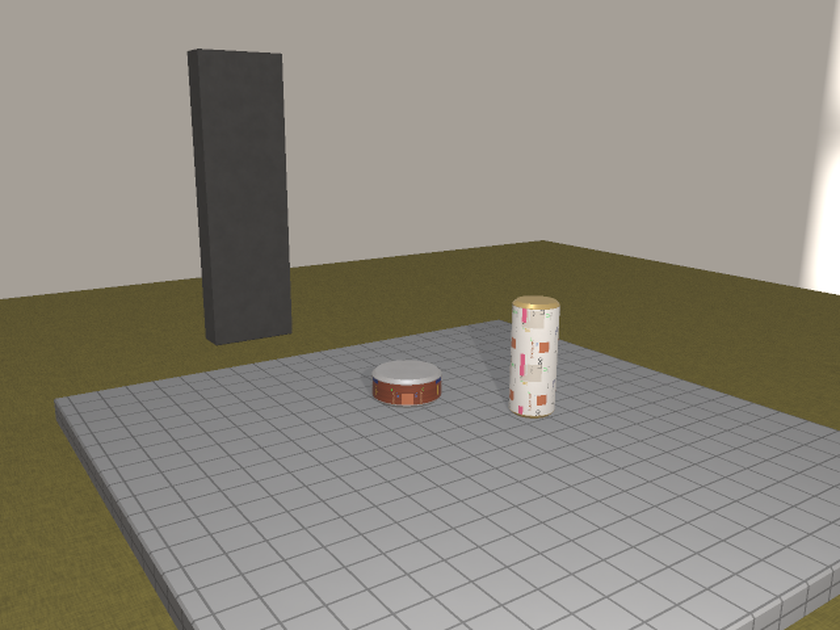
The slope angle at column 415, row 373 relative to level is 1 degree.
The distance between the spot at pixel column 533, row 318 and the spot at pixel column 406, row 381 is 16.8 centimeters.
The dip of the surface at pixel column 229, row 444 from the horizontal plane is 0 degrees.
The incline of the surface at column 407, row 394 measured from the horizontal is 90 degrees.
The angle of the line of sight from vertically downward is 76 degrees.
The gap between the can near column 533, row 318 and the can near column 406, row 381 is 8.5 centimeters.
